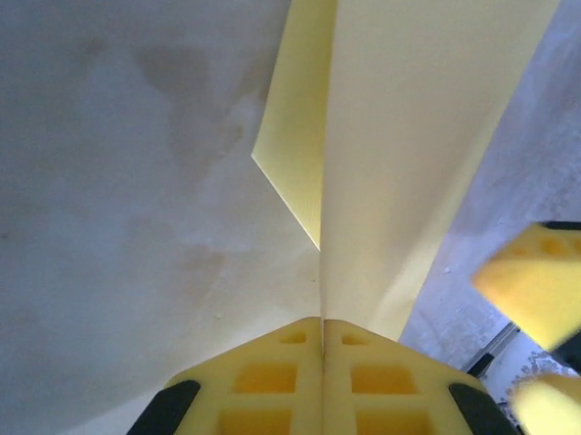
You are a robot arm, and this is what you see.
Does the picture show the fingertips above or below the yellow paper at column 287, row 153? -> The fingertips appear below the yellow paper at column 287, row 153 in the picture.
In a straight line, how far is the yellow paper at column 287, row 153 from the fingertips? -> Estimated at 4.6 centimetres.
